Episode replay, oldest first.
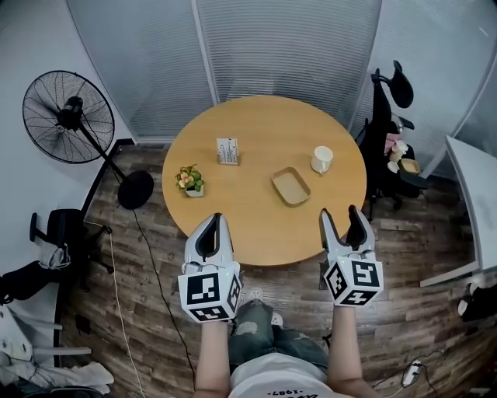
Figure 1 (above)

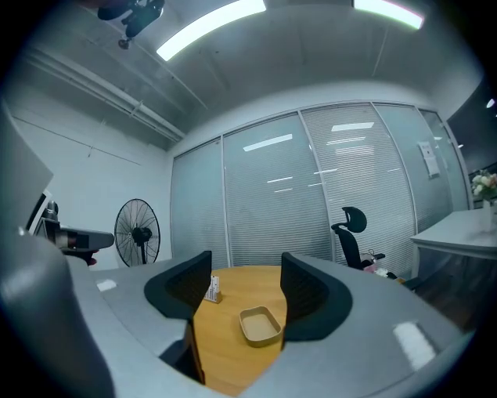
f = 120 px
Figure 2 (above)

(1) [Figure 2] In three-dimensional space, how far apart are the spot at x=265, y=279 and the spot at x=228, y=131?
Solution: About 1714 millimetres
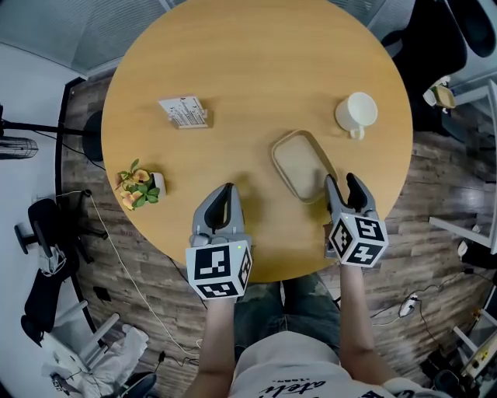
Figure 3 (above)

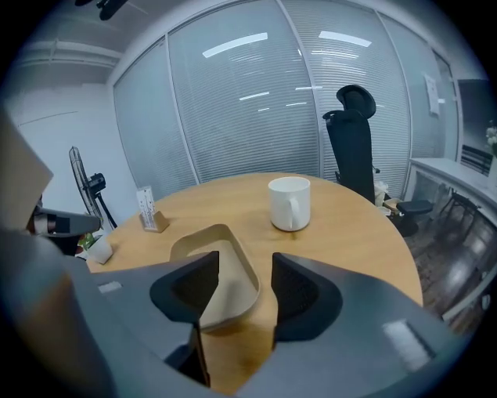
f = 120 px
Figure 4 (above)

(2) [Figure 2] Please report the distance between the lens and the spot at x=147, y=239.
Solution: About 984 millimetres
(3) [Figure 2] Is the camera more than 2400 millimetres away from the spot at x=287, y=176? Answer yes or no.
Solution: No
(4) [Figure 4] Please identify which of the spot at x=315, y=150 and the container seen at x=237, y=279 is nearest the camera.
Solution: The container seen at x=237, y=279
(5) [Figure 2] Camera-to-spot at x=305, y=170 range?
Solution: About 1096 millimetres
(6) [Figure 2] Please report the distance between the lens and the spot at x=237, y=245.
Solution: About 1250 millimetres
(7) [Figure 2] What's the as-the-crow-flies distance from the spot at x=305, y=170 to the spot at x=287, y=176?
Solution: About 189 millimetres
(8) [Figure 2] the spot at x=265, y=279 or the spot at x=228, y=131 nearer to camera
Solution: The spot at x=265, y=279
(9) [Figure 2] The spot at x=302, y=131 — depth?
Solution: About 1151 millimetres
